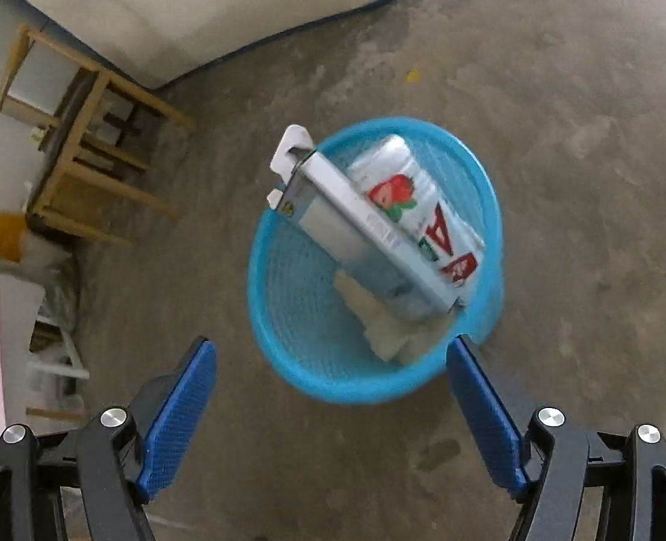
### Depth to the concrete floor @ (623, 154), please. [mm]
365mm

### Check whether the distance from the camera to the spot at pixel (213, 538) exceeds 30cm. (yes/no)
yes

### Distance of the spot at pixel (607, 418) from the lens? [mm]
318mm

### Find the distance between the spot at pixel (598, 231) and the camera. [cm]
37.5cm

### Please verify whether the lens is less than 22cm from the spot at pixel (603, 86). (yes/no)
no

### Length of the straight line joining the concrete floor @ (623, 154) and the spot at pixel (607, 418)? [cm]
33.8cm

